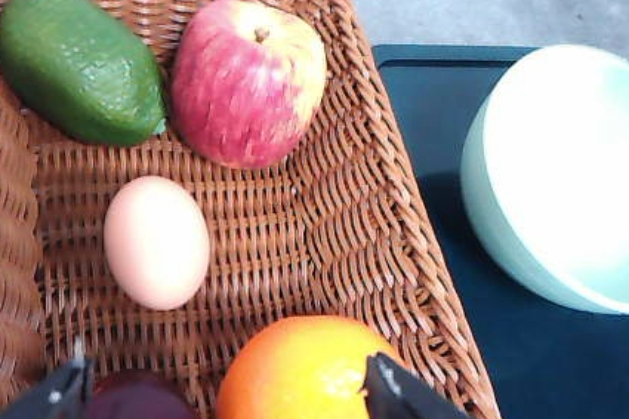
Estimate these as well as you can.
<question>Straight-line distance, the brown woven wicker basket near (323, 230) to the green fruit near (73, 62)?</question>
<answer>13.9 centimeters</answer>
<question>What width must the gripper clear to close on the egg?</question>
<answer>4.4 centimeters</answer>
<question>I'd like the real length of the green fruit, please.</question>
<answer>8.5 centimeters</answer>
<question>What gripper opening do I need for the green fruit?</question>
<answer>5.4 centimeters</answer>
